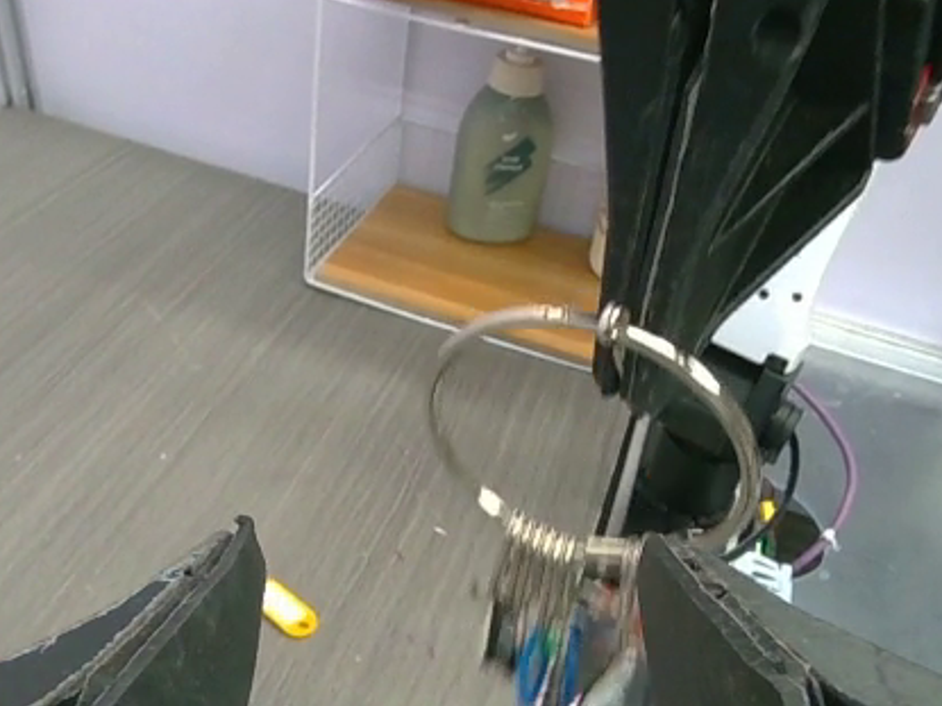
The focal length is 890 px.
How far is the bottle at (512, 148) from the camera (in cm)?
77.5
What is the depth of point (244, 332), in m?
0.703
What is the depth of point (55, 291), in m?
0.707
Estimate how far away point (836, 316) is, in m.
0.830
